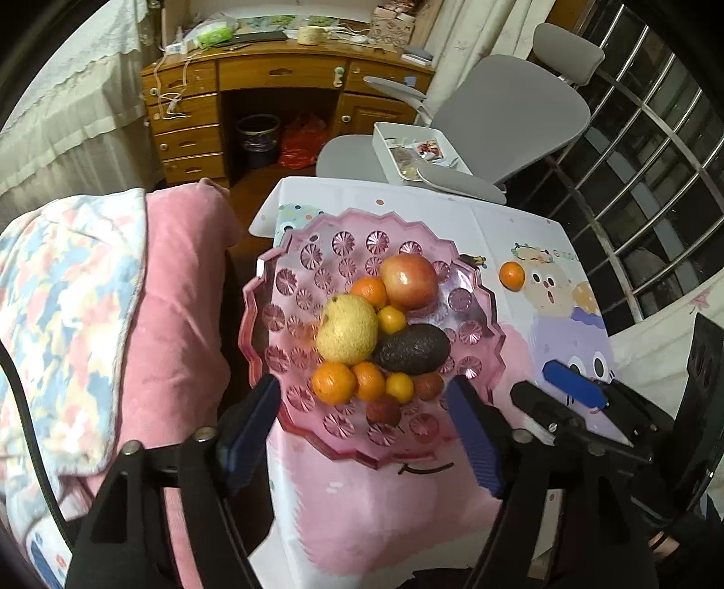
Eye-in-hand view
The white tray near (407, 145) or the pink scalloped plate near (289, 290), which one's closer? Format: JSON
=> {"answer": "pink scalloped plate"}
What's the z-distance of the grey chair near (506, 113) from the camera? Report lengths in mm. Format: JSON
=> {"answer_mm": 552}
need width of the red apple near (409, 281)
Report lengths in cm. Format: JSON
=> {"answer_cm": 6.0}
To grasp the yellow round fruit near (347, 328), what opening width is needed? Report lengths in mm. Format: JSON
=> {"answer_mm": 56}
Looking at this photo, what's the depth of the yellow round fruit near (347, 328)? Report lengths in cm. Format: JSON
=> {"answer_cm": 25.7}
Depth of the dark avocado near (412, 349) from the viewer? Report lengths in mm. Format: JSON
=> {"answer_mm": 275}
